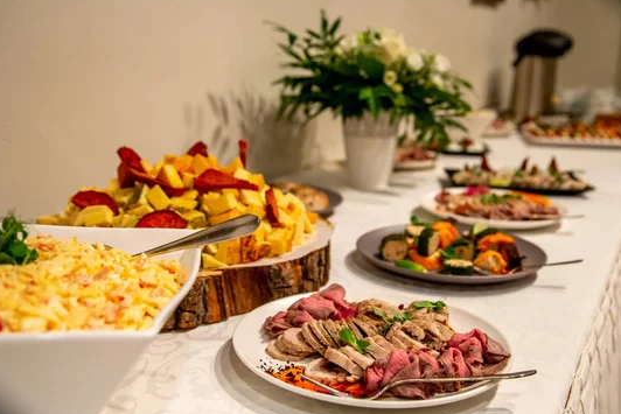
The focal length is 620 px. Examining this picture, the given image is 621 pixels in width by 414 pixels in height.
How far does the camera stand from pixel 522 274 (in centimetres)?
99

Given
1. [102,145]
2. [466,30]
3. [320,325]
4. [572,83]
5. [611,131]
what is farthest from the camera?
[572,83]

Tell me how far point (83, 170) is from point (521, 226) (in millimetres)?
893

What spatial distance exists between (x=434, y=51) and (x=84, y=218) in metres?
2.31

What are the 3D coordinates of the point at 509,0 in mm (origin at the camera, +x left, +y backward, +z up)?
(-1280, -3956, 1329)

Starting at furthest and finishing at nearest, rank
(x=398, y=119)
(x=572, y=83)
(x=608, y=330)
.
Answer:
(x=572, y=83) → (x=398, y=119) → (x=608, y=330)

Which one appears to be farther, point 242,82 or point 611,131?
point 611,131

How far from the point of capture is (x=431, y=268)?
1.04 meters

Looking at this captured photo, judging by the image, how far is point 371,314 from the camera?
0.77 meters

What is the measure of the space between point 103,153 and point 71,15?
0.26 m

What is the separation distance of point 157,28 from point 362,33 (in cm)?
52

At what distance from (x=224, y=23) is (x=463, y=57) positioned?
2.10m

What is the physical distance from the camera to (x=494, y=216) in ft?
4.40

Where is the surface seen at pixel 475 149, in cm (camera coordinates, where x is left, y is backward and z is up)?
(-62, -231, 21)

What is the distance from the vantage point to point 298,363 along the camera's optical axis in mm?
709

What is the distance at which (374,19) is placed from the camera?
7.27ft

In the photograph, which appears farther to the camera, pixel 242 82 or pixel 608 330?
pixel 242 82

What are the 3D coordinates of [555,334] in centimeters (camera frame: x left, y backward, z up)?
(-33, -84, -17)

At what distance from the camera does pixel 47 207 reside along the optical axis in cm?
114

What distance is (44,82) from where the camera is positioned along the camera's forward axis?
43.0 inches

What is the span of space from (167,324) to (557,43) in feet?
10.9

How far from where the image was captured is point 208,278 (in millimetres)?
834
